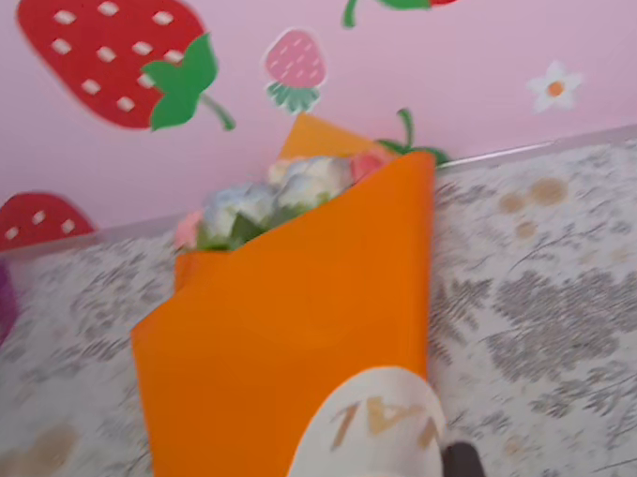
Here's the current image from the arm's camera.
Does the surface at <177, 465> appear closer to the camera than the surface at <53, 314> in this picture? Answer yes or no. Yes.
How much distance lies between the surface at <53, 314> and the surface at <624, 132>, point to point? 25.3 in.
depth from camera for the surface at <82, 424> 25.3 in.
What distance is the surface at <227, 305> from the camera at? 24.2 in.
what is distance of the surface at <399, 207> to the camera 23.5 in.
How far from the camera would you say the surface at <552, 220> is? 23.9 in.
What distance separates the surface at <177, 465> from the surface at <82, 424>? 5.0 in.
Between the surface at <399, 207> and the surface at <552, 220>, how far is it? 6.1 in.
